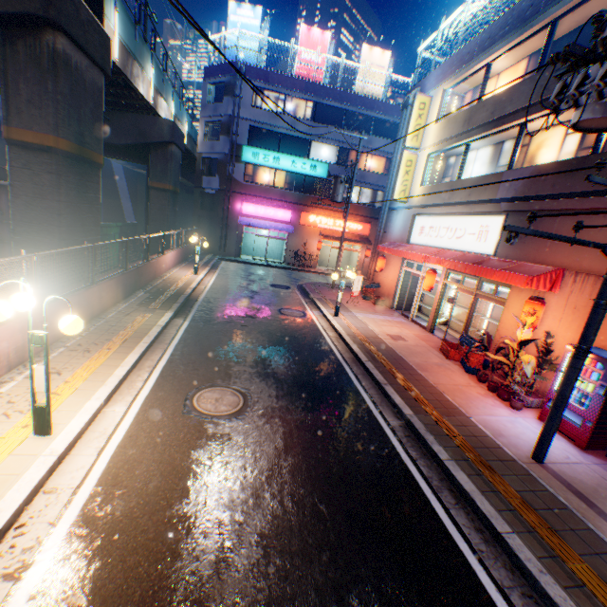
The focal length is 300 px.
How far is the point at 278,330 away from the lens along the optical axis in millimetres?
11570

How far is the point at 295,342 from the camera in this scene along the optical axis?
10.6 m

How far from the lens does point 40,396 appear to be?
545 cm

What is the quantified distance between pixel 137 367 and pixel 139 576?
15.8 feet

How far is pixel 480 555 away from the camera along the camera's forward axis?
4133 millimetres

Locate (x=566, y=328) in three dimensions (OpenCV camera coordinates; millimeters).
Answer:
(6998, 668, 8070)

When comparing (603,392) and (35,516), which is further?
(603,392)

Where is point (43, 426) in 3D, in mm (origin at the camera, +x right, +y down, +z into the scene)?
(-3920, 1850, 4570)

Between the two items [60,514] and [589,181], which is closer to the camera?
[60,514]

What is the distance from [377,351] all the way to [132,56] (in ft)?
60.0

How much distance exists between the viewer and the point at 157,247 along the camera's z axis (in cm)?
2314

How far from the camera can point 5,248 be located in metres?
8.30

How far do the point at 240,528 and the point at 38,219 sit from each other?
36.2ft

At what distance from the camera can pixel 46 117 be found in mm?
8898

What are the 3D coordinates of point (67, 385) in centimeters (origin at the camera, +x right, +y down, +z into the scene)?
(-457, 159, 588)

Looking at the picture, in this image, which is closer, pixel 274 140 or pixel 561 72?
pixel 561 72

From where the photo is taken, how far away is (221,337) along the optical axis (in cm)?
1003

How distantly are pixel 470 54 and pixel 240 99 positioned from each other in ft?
59.7

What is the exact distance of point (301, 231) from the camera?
29328 millimetres

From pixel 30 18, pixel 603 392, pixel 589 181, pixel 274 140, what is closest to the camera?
pixel 589 181

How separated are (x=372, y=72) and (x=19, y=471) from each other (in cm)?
3527

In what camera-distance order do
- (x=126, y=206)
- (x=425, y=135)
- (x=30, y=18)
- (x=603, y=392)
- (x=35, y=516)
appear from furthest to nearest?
(x=126, y=206) > (x=425, y=135) > (x=30, y=18) > (x=603, y=392) > (x=35, y=516)

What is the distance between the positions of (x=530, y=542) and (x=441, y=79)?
61.3ft
